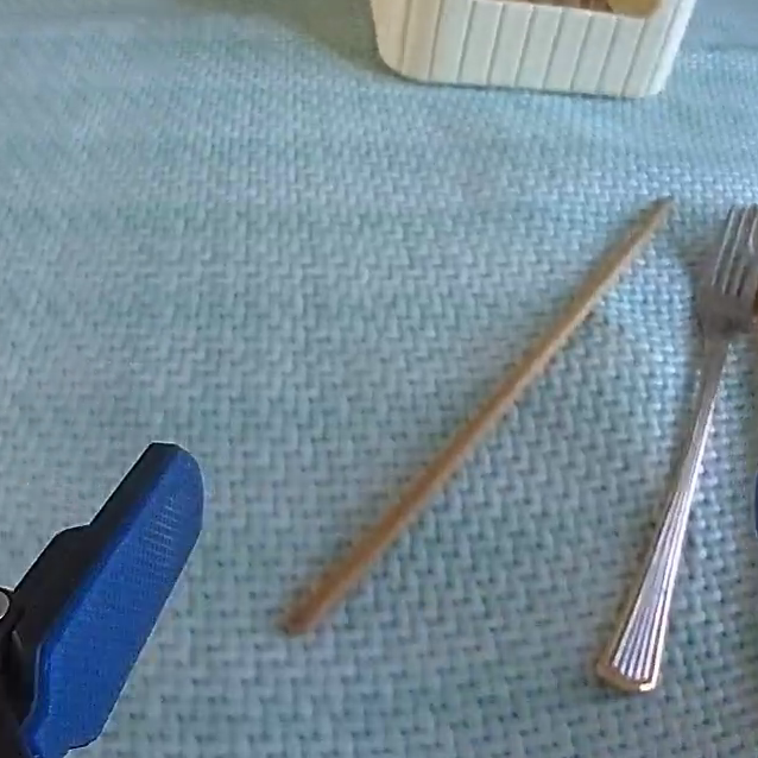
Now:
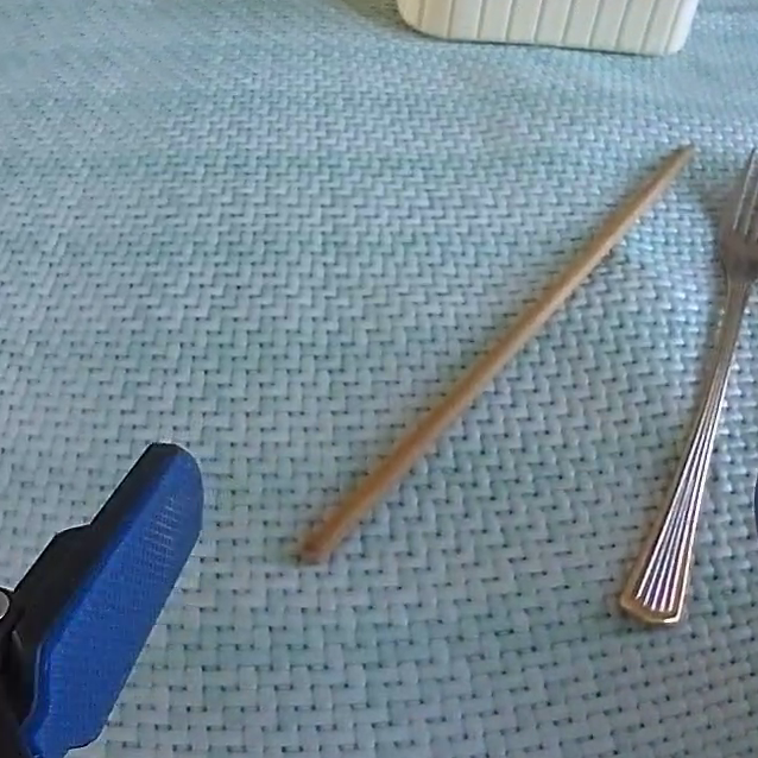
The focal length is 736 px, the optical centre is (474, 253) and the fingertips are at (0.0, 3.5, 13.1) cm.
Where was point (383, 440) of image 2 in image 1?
[366, 510]
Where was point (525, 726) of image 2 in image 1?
out of view
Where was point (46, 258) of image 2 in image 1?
[28, 317]
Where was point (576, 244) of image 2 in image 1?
[555, 305]
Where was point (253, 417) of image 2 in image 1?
[238, 487]
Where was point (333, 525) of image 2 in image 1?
[319, 597]
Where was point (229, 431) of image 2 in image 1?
[215, 502]
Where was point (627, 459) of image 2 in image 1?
[605, 526]
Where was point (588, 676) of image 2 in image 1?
[567, 741]
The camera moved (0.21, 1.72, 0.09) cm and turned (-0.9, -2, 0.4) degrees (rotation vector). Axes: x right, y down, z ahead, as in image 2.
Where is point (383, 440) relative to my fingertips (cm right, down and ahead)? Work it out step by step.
In image 1: (366, 510)
Lens distortion: too large to triangulate
Depth ≈ 18.8 cm
Right of the camera = (x - centre x) · depth / focal length = (383 - 474) · 18.8 / 736 = -2.3 cm
Down from the camera = (y - centre y) · depth / focal length = (440 - 253) · 18.8 / 736 = 4.8 cm
Offset = (right, down, depth) - fingertips = (-2.3, 4.8, 18.8) - (0.0, 3.5, 13.1) = (-2.3, 1.3, 5.7) cm
Would the fingertips close on that exact spot? no
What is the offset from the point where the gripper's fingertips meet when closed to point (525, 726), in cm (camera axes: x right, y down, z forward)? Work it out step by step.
In image 1: out of view, so can't triangulate
Depth ≈ 13.5 cm
Right of the camera ≈ 1.1 cm
Down from the camera ≈ 10.2 cm
Offset = (right, down, depth) - fingertips = (1.1, 10.2, 13.5) - (0.0, 3.5, 13.1) = (1.1, 6.7, 0.4) cm
Would the fingertips close on that exact spot? no
